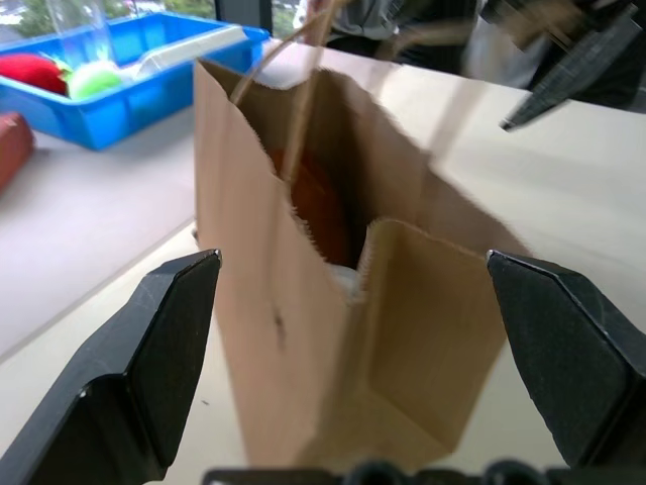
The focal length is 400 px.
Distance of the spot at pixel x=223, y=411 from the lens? 21.7 centimeters
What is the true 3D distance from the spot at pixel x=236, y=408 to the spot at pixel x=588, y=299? 19.2 centimeters
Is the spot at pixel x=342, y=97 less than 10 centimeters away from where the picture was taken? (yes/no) no
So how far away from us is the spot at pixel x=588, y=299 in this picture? 7.2 centimeters
